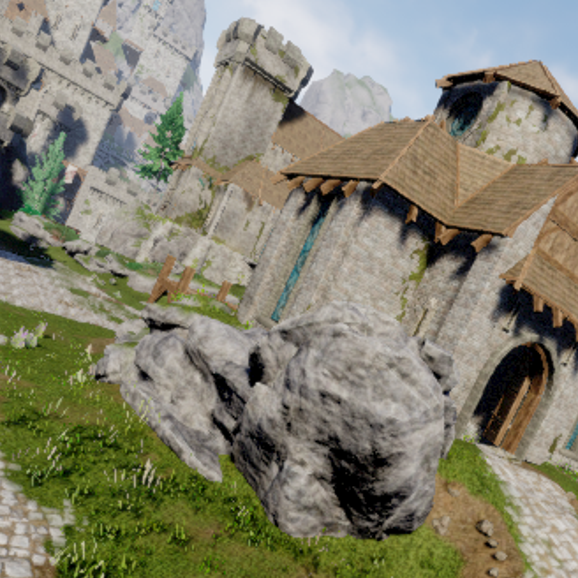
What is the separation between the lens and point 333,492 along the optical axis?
1249 centimetres

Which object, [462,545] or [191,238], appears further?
[191,238]

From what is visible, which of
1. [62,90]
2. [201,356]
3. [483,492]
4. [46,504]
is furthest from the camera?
[62,90]

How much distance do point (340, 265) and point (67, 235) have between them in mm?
39857

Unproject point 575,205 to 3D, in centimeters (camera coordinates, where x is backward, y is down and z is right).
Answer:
(-1710, -252, 880)

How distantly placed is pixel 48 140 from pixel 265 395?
78.1 m

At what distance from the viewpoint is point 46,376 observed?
1855 cm

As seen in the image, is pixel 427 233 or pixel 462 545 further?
pixel 427 233

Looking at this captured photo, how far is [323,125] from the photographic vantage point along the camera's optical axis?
215ft

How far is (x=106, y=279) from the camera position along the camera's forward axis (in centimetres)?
4655

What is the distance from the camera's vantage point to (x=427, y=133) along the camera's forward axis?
19.2 meters

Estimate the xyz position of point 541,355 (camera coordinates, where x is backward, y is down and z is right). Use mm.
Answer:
(-17919, 2196, 8378)

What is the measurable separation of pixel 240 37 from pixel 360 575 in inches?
2143

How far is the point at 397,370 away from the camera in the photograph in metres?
11.3

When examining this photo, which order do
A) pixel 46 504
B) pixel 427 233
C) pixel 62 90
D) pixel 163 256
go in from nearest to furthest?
1. pixel 46 504
2. pixel 427 233
3. pixel 163 256
4. pixel 62 90

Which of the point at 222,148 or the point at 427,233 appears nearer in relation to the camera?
the point at 427,233

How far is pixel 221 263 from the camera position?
56.5 m

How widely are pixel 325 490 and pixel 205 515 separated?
112 inches

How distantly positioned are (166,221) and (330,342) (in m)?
47.2

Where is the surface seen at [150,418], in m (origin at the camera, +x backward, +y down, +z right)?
(-16.25, 3.79, -3.94)

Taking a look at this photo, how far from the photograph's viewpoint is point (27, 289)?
3153cm

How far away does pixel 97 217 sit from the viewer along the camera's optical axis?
272 ft

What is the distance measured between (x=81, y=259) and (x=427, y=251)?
36.2 m
